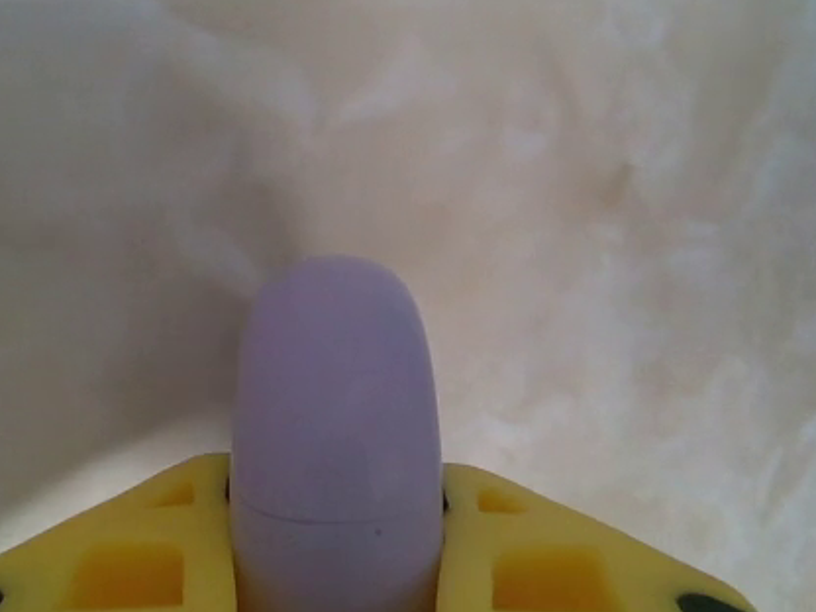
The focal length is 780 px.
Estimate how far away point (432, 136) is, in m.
0.13
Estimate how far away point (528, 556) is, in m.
0.07
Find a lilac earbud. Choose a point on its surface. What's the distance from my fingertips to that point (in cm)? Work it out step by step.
Where the fingertips would meet: pixel (338, 507), depth ~ 9.4 cm
Lilac earbud: pixel (334, 483), depth ~ 7.1 cm
Ahead = object depth - fingertip depth = 7.1 - 9.4 = -2.3 cm
Right of the fingertips ~ -0.1 cm
Down from the fingertips ~ -1.1 cm
Distance = sqrt(ahead**2 + right**2 + down**2) = sqrt((-2.3)**2 + (-0.1)**2 + (-1.1)**2) = 2.6 cm
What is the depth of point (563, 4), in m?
0.14
